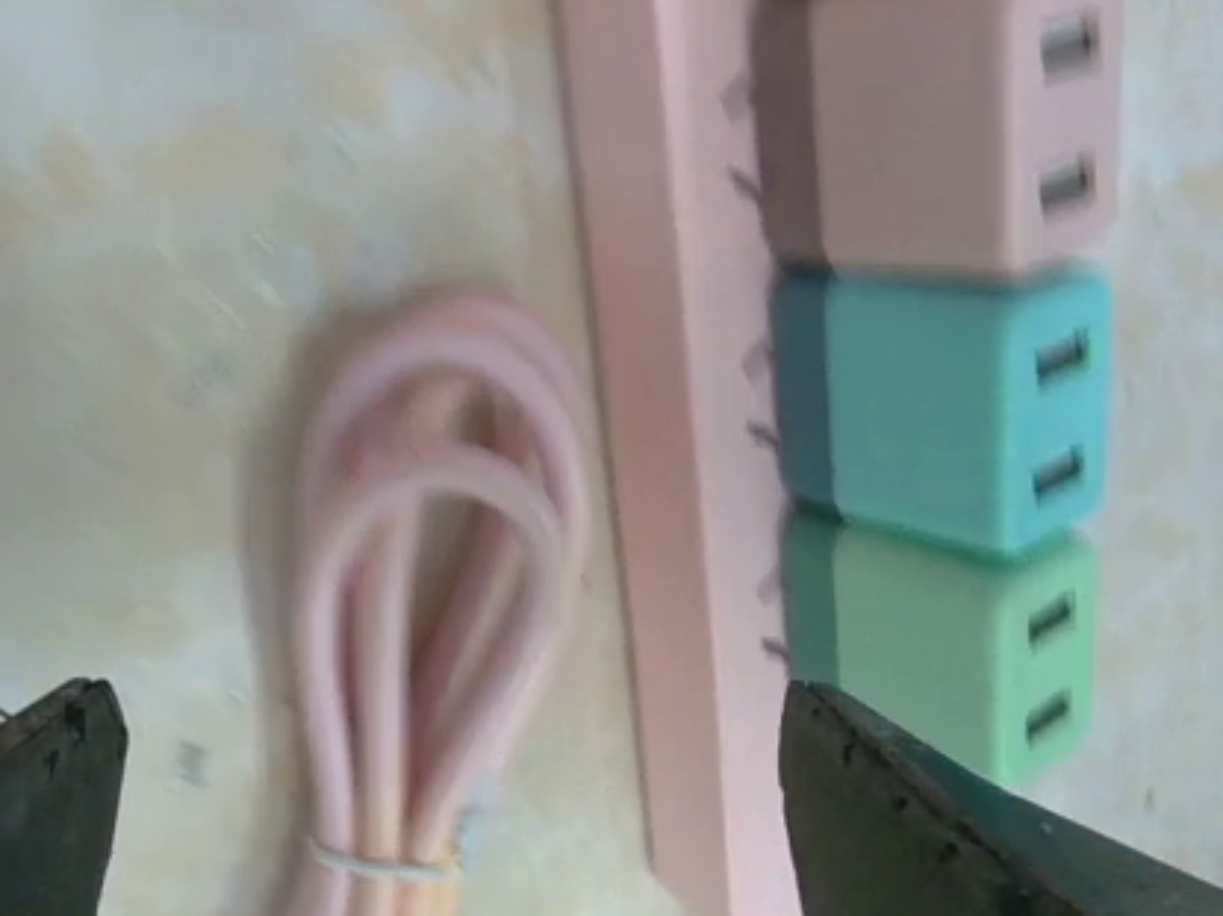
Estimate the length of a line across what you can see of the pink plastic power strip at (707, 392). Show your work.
True size ≈ 2.8 cm
Edges: (605, 404), (769, 386)
Size in pixels = √((769 − 605)² + (404 − 386)²) = 165 px
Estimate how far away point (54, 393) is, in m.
0.181
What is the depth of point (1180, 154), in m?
0.309
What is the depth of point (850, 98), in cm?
18.0
